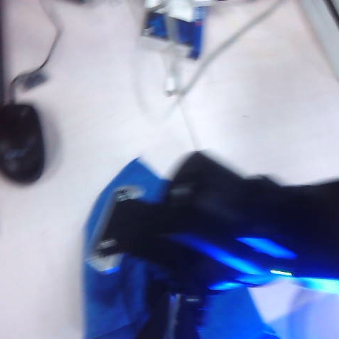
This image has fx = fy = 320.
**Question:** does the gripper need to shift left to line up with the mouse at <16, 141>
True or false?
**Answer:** True

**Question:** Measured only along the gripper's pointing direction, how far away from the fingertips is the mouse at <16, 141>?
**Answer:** 27.9 centimeters

